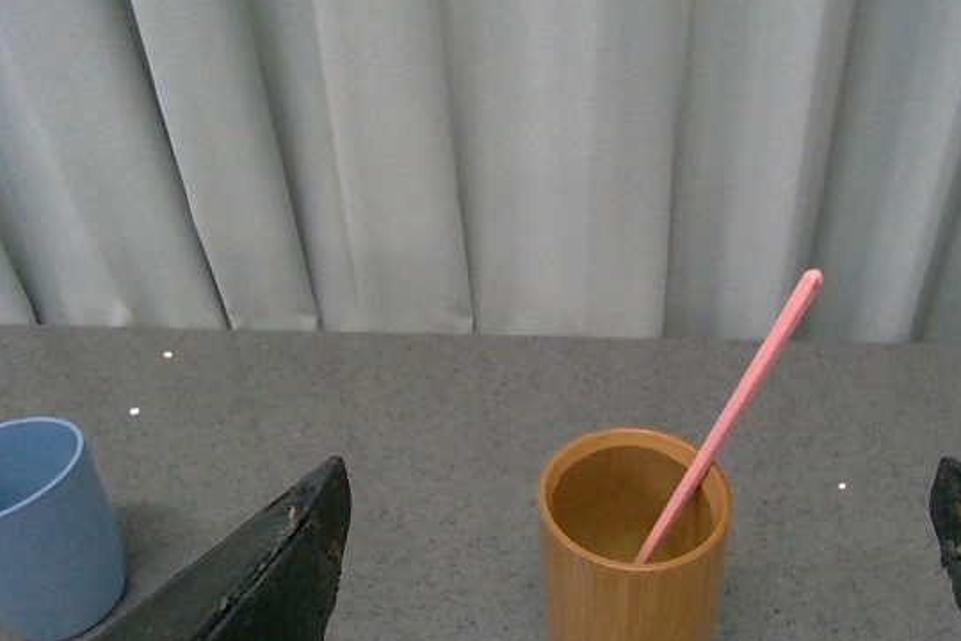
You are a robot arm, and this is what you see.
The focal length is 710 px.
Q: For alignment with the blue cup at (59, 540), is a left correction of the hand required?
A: Yes.
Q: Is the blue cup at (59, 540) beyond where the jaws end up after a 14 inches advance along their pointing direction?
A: No.
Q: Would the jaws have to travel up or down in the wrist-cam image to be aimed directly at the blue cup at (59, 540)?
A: Down.
